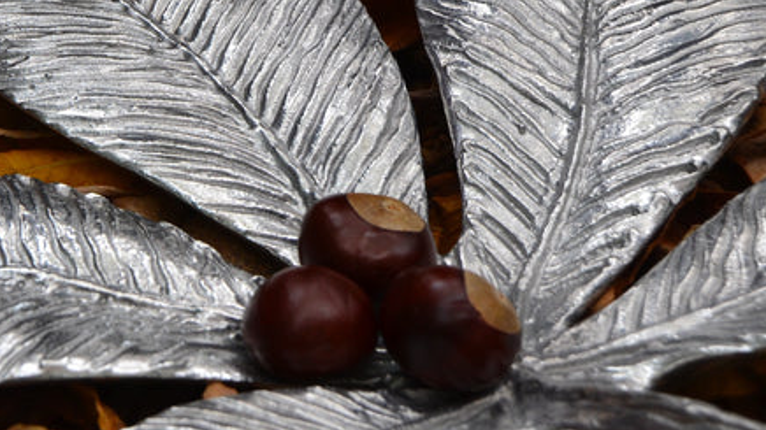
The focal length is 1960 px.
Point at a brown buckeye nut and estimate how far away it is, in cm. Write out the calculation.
Pixel: (366, 239)
Edges: (301, 230), (434, 248)
Apparent size = sqrt((434 - 301)^2 + (248 - 230)^2) = 134 px
True size ≈ 2.9 cm
Distance from the camera = focal length * true size / apparent size = 1960 * 2.9 / 134 = 42.4 cm
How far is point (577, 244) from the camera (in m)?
0.447
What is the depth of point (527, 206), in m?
0.455
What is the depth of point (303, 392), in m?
0.418
